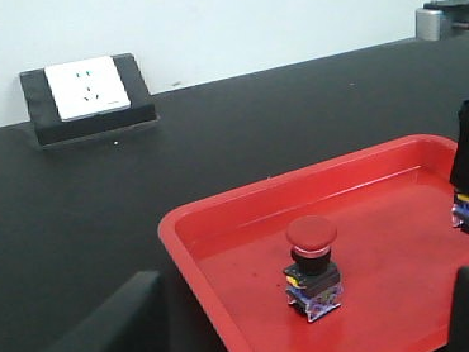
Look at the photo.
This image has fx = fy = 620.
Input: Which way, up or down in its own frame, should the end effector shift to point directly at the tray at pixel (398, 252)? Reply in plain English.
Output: In the tool frame, pointing straight at the tray at pixel (398, 252) requires the gripper to move down.
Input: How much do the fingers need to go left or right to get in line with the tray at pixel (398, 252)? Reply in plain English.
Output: With respect to the gripper tips, the lateral displacement of the tray at pixel (398, 252) is 8.0cm to the right.
